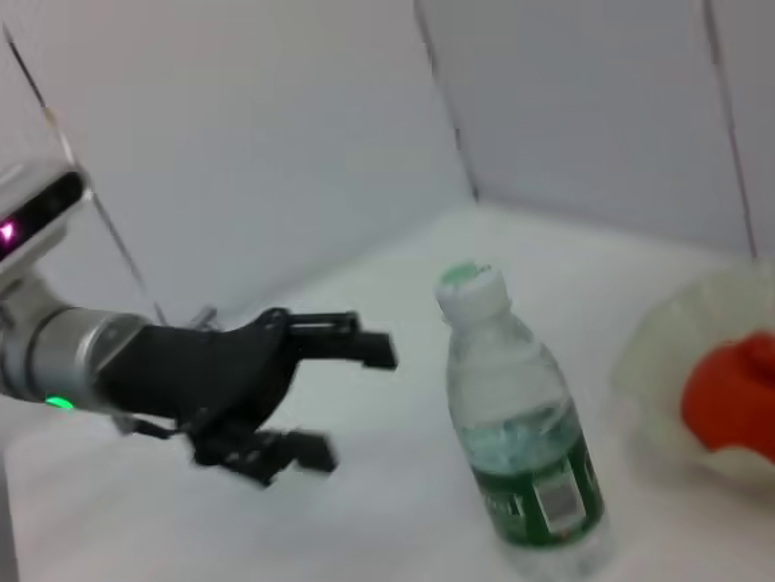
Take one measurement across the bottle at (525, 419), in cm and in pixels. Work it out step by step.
Physical size ≈ 5.7 cm
Edges: (461, 445), (572, 402)
Apparent size = √((572 - 461)² + (445 - 402)²) = 119 px
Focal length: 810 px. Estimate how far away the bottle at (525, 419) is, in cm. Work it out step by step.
Depth = focal length × physical size / apparent size = 810 × 5.7 / 119 = 38.8 cm
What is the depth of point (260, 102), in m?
0.863
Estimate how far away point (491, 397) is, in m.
0.377
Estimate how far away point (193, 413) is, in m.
0.393
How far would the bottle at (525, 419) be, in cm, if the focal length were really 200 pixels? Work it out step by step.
Depth = focal length × physical size / apparent size = 200 × 5.7 / 119 = 9.6 cm
